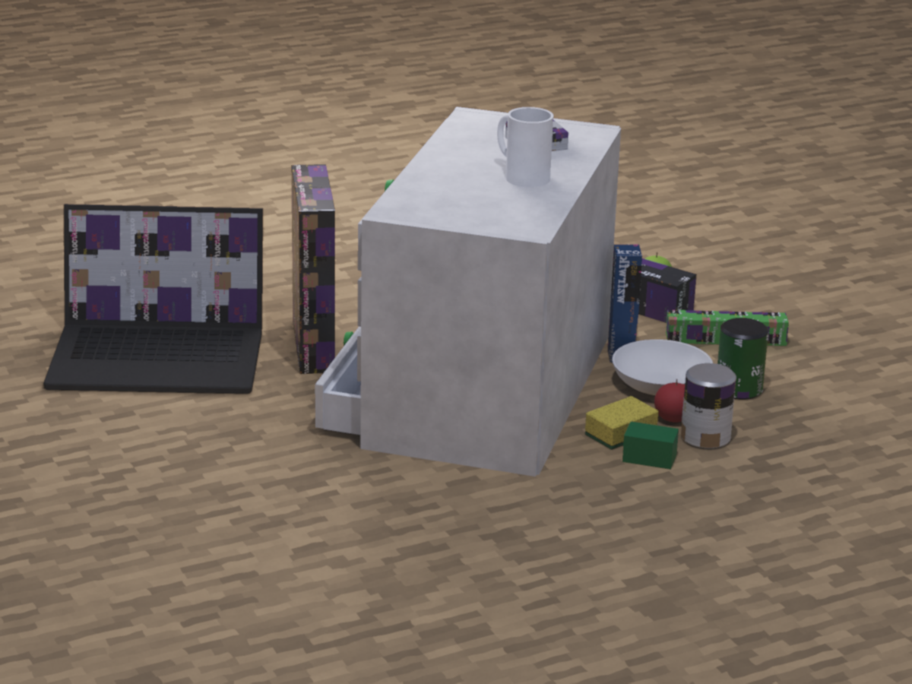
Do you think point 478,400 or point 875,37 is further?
point 875,37

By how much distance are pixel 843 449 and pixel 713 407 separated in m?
0.21

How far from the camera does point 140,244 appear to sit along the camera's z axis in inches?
137.02

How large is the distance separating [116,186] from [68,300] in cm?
62.3

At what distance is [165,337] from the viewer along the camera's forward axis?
3466 mm

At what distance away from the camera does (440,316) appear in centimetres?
304.5

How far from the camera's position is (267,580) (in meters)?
2.85

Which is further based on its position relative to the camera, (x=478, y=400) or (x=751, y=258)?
(x=751, y=258)

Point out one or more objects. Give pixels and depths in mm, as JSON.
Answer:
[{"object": "can", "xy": [744, 354], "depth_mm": 3308}, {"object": "block", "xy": [650, 445], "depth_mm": 3133}]

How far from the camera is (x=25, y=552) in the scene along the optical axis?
2.89 m

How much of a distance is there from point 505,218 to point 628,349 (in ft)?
1.56

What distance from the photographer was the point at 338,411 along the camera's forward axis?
318.1 centimetres

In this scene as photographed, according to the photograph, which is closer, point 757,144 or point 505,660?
point 505,660

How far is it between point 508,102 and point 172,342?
1.34 meters

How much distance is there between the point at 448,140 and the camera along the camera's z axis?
3307 millimetres

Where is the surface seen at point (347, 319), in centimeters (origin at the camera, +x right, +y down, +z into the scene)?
(-17.9, -3.7, 357.3)

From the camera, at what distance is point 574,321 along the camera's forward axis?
126.66 inches

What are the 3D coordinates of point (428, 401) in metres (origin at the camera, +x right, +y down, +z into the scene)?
(-0.040, 0.086, 3.109)
